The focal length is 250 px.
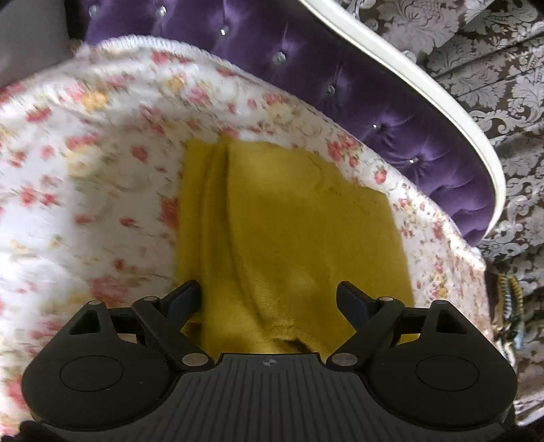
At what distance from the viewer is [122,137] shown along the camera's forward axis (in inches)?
6.65

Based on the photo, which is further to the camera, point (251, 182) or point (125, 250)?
point (251, 182)

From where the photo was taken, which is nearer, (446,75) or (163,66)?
(163,66)

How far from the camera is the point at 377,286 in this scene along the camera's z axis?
195 mm

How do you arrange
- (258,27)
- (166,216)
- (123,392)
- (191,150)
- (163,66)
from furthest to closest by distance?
(258,27) → (163,66) → (191,150) → (166,216) → (123,392)

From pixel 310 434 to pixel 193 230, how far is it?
14.5 cm

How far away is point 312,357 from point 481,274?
77.2cm

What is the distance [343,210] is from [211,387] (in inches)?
7.53

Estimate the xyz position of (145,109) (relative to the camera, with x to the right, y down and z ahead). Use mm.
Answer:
(-112, -108, 192)

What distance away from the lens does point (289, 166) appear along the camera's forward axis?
8.19 inches

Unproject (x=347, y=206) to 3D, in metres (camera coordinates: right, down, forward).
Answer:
(0.071, -0.021, 0.223)

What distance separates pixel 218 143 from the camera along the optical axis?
0.21m

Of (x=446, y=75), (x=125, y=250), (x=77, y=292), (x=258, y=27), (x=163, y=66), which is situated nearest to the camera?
(x=77, y=292)

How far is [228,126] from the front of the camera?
0.24m

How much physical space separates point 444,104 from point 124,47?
49.8 centimetres

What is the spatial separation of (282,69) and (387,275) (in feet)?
1.01

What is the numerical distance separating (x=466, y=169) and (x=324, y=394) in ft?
1.69

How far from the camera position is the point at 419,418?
0.119 feet

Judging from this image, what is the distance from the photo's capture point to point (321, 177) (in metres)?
0.22

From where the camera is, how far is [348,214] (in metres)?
0.22

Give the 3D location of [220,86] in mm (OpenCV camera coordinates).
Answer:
(-54, -161, 250)

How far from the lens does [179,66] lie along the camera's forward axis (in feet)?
0.77
